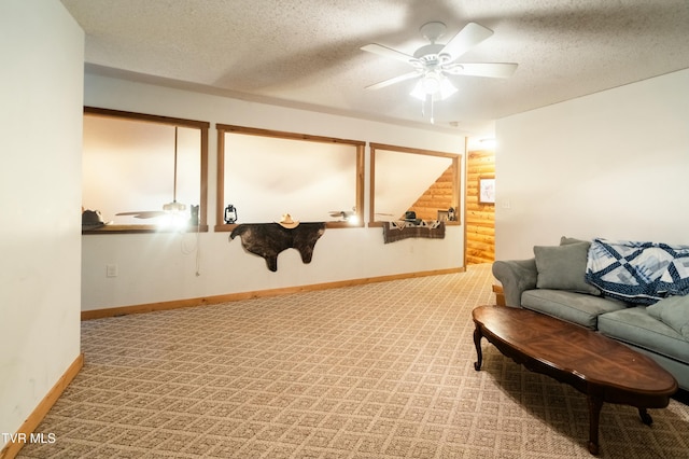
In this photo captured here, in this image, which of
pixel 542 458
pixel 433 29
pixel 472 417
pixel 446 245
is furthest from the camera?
pixel 446 245

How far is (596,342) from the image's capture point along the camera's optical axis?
197 cm

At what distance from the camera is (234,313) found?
3.65 meters

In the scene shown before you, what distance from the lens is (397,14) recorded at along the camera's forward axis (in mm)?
2170

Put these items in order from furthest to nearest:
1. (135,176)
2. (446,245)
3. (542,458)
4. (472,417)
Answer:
1. (446,245)
2. (135,176)
3. (472,417)
4. (542,458)

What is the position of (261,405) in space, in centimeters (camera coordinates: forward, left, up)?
(196, 49, -103)

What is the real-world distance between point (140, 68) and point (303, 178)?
291 cm

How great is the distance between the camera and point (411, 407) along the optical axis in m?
1.95

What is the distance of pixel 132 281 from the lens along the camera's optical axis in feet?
11.7

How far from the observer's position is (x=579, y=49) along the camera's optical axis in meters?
2.62

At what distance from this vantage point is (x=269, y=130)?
4227mm

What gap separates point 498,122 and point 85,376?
5.17 m

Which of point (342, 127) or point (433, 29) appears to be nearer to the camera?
point (433, 29)

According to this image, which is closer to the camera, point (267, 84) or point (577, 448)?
point (577, 448)

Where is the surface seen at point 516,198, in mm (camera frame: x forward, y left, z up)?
(4465, -2292, 409)

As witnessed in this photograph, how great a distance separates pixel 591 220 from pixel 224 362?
3980 mm

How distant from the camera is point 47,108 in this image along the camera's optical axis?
6.16ft

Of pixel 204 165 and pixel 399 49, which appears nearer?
pixel 399 49

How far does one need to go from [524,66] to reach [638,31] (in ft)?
2.50

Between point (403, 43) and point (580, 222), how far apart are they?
289 cm

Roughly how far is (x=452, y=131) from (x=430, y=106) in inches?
63.5

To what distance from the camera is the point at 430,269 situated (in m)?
5.75

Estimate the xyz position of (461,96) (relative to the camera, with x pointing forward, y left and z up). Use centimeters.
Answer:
(376, -131, 149)
